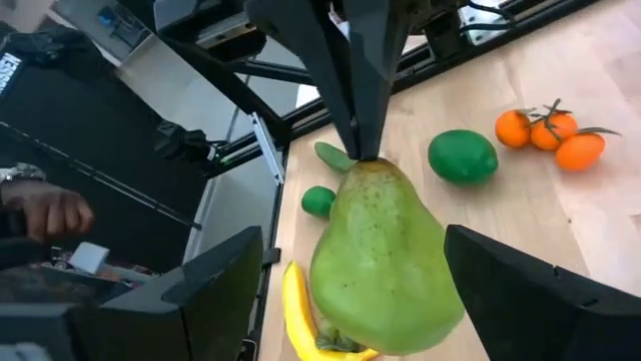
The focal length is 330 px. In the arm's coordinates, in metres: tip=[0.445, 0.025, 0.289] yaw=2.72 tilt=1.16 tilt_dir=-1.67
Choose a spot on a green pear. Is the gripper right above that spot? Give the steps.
Green pear: at (386, 262)
Going straight down, the gripper lands at: (393, 269)
Gap right in the picture: about -0.002 m
Gap up in the picture: about 0.002 m
Picture right, in the arm's axes = (cos(yaw), sin(yaw)) = (cos(2.72), sin(2.72)) = (-0.912, 0.409)
Picture up, in the arm's axes = (-sin(yaw), cos(yaw)) = (-0.409, -0.912)
Move = gap right * picture right + gap up * picture up = -0.002 * (-0.912, 0.409) + 0.002 * (-0.409, -0.912) = (0.001, -0.003) m
Goal = tip + move = (0.445, 0.025) + (0.001, -0.003) = (0.446, 0.022) m
Distance to move = sqrt(0.001^2 + (-0.003)^2) = 0.003 m
Lined up (within 0.02 m)? 0.003 < 0.02, so yes
